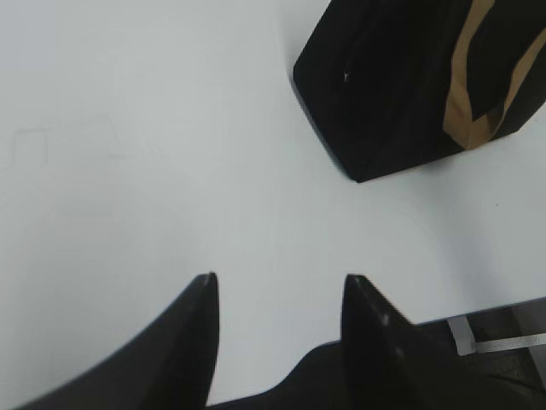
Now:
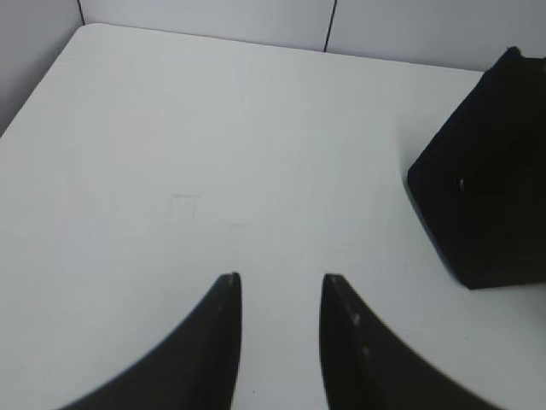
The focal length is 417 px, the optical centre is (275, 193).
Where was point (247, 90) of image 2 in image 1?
out of view
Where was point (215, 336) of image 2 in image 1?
on the gripper
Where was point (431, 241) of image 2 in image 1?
[321, 140]
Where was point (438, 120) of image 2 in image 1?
[320, 2]
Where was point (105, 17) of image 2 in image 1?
out of view
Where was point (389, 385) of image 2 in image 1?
on the gripper
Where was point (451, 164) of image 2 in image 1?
[334, 56]
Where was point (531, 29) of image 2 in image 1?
out of view
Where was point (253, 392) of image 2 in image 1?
hidden
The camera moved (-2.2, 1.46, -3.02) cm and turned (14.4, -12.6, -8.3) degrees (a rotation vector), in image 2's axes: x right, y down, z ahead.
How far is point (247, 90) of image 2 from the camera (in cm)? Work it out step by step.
Match in image 1: out of view, so can't triangulate
Estimated depth ≈ 55.1 cm
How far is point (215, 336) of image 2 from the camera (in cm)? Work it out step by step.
Match in image 1: it moves with the camera, so can't triangulate
Estimated depth ≈ 8.4 cm
